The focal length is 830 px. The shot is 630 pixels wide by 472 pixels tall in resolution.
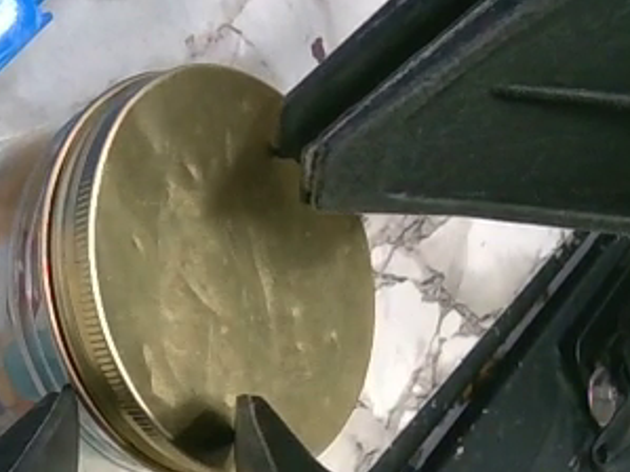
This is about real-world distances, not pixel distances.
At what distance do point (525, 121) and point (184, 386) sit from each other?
76mm

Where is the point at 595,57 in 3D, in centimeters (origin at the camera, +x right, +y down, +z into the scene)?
(4.7, -3.0, 15.1)

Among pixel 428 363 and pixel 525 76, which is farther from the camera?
pixel 428 363

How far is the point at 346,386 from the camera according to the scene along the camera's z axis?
177mm

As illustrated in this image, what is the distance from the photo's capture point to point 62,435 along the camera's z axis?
0.122 meters

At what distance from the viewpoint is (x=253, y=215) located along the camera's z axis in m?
0.163

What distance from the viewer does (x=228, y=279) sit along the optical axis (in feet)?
0.509

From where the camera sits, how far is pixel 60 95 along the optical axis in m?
0.213

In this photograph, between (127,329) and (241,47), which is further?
(241,47)

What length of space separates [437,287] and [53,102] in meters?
0.182

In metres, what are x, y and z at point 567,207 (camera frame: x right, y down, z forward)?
(0.046, -0.005, 0.161)

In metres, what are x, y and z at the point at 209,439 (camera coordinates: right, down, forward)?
(-0.019, 0.036, 0.144)

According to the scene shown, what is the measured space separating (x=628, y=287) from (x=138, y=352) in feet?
1.215

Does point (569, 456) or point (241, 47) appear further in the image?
point (569, 456)

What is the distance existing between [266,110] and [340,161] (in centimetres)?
3.0

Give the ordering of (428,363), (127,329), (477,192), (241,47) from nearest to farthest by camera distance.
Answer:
(127,329) < (477,192) < (241,47) < (428,363)

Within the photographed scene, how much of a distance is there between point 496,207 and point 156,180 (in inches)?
2.44

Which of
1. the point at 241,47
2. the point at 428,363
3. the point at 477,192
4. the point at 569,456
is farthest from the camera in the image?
the point at 569,456

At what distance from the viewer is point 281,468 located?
103 millimetres

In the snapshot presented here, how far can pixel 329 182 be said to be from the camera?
14.9 cm

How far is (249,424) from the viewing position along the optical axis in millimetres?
123

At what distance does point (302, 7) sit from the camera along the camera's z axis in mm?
292

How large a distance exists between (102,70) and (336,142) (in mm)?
103
